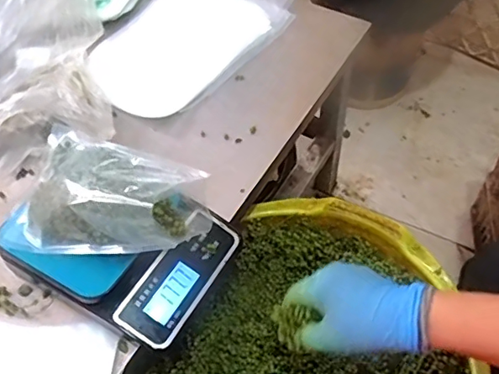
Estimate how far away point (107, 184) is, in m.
0.454
